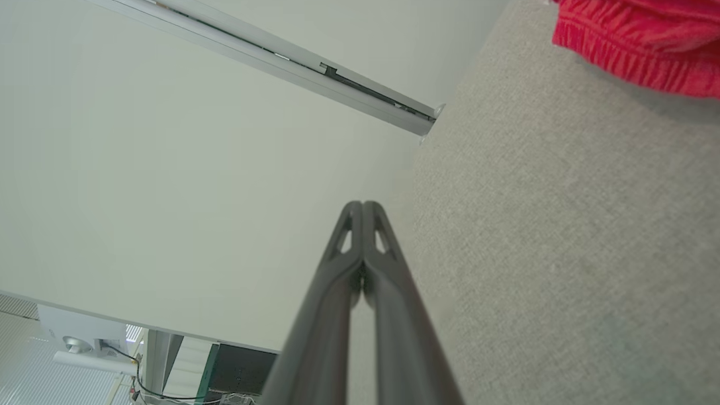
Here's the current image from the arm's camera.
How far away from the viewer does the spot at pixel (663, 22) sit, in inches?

4.0 inches

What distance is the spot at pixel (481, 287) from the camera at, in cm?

21.0 centimetres

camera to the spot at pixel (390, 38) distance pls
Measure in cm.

59.7 centimetres

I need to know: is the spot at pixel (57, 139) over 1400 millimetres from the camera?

no

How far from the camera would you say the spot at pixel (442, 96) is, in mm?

668 millimetres

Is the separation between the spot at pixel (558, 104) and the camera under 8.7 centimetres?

no

